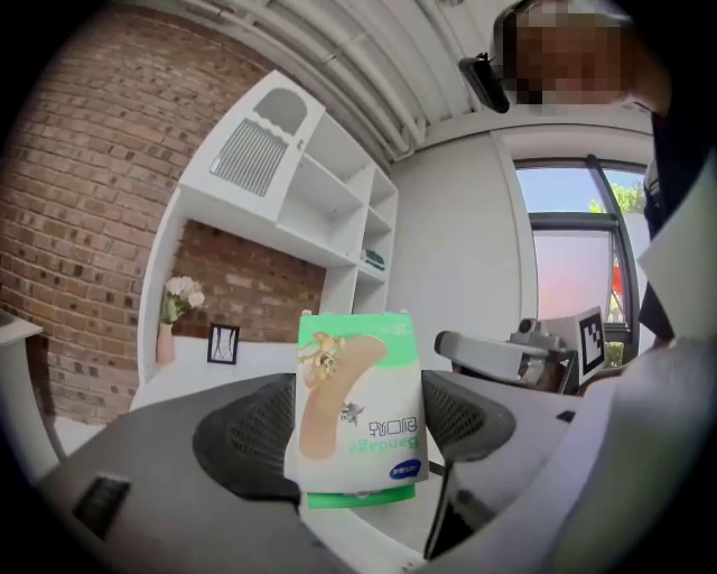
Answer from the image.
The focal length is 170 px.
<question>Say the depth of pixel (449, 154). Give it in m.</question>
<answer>That's 1.224 m.</answer>
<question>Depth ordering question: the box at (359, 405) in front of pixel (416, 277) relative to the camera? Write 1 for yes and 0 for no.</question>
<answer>1</answer>
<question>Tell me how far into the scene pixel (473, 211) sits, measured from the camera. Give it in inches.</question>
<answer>Roughly 40.7 in.</answer>
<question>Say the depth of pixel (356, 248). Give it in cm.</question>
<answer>81.5 cm.</answer>
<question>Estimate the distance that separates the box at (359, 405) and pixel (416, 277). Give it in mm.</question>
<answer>Around 1206 mm, point to point.</answer>
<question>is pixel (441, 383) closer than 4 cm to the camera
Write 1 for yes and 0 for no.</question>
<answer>0</answer>
